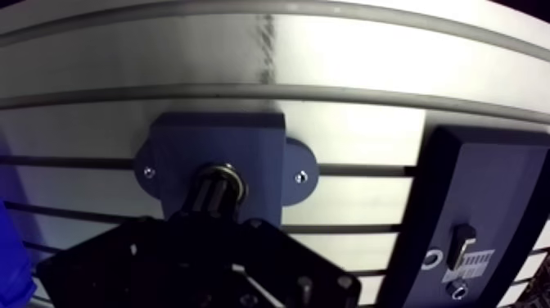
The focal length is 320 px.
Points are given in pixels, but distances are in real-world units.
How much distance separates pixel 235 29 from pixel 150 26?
50mm

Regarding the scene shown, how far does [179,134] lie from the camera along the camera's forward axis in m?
0.164

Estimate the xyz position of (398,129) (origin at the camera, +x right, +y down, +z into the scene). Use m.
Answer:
(0.080, -0.021, 0.186)

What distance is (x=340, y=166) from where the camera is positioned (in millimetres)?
205

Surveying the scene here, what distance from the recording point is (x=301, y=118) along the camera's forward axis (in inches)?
7.24

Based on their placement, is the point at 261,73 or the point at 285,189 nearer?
the point at 261,73

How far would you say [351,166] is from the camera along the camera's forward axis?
0.673 feet

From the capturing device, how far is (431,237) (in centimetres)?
18.8

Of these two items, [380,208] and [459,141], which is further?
[380,208]

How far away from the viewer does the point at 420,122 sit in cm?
18.3

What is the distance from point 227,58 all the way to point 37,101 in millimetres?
152

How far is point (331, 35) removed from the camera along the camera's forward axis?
6.33 inches

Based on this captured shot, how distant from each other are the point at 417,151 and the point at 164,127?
0.520 feet

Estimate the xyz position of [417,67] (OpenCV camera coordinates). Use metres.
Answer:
(0.087, -0.057, 0.167)

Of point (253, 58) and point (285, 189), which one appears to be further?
point (285, 189)

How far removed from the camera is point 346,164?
0.204m

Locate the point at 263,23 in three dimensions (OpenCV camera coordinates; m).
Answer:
(-0.005, -0.075, 0.158)

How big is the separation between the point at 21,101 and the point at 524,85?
375 mm

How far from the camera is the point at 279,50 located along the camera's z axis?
0.165m

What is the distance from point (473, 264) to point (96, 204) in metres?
0.332

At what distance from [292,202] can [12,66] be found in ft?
0.745
